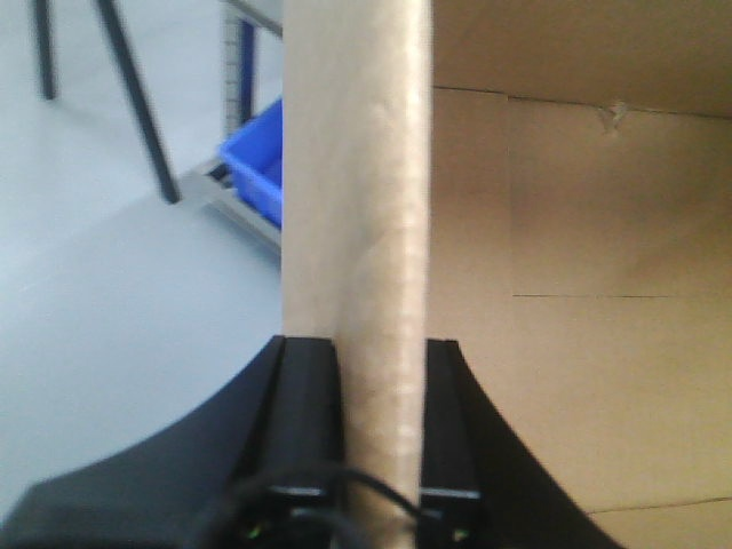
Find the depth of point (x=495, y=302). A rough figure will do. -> 34 cm
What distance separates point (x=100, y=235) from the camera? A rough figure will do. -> 135 cm
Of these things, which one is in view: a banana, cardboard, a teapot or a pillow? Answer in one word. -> Cardboard
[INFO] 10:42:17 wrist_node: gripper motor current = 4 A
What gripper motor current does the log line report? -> The log line reports a gripper motor current of 4 A.
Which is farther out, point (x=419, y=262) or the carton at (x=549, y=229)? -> the carton at (x=549, y=229)
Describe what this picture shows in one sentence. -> A black gripper is positioned around the edge of an open cardboard box, with a pale floor, dark legs and a blue bin on a metal shelf in the background.
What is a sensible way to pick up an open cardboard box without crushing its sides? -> Support it from underneath
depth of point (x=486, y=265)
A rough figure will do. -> 34 cm
